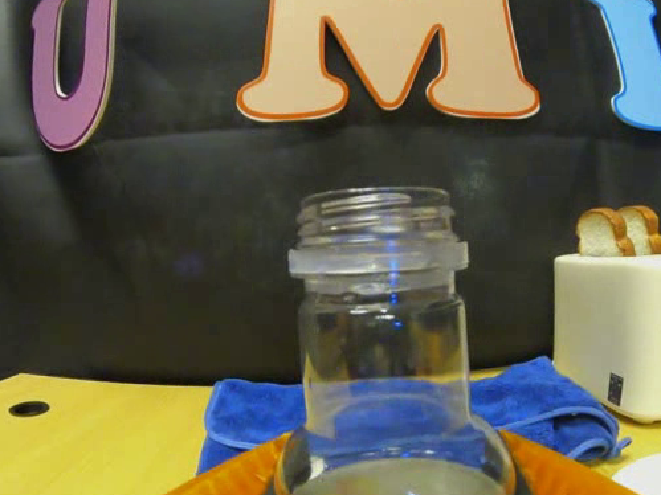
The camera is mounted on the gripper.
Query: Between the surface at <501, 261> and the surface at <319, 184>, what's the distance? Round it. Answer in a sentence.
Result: I'd say 22 cm.
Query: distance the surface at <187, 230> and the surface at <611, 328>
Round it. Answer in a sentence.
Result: It's about 43 cm.
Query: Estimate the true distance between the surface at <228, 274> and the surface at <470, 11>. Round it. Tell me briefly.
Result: Around 44 cm, point to point.
